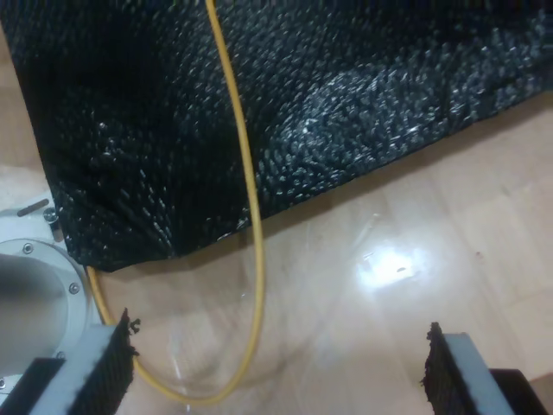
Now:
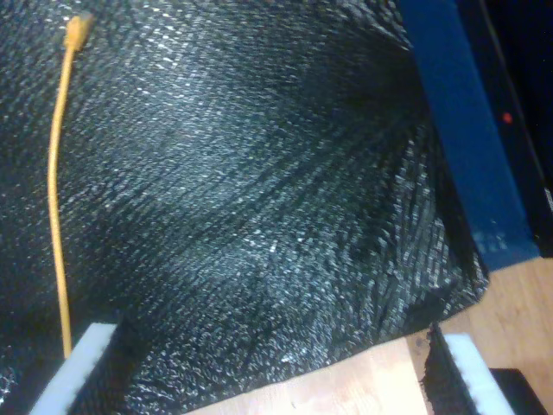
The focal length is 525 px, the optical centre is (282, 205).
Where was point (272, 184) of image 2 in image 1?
out of view
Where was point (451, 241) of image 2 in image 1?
out of view
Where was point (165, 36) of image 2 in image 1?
out of view
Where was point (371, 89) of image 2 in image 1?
out of view
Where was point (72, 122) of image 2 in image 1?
out of view
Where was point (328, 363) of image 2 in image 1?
out of view
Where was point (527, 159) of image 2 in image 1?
out of view
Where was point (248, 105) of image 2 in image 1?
out of view
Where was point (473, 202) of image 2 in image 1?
out of view
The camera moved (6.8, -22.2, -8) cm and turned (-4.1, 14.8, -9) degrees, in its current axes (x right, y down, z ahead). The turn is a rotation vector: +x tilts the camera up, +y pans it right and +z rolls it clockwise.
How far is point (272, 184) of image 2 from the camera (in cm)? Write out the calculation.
Same point in image 1: out of view, so can't triangulate
Estimated depth: about 46.8 cm
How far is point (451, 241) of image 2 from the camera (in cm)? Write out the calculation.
Same point in image 1: out of view, so can't triangulate
Estimated depth: about 48.7 cm
